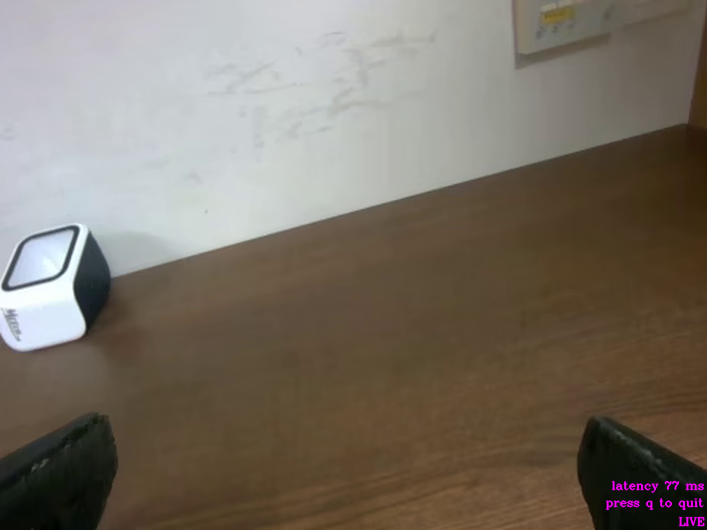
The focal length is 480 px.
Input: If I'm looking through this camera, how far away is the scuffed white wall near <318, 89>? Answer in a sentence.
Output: The depth is 55.9 centimetres.
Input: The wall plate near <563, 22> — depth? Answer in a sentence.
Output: The wall plate near <563, 22> sits about 57.0 centimetres away.
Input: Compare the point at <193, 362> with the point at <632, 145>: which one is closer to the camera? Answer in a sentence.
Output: The point at <193, 362> sits closer.
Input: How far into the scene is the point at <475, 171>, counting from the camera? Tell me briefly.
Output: Depth: 64.7 centimetres.
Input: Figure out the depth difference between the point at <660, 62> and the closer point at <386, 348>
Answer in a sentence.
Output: Depth difference is 23.6 centimetres.
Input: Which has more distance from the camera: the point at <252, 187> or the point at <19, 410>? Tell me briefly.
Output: The point at <252, 187>, by depth.
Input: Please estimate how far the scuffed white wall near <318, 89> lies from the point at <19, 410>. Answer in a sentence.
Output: It comes to 44.5 centimetres.
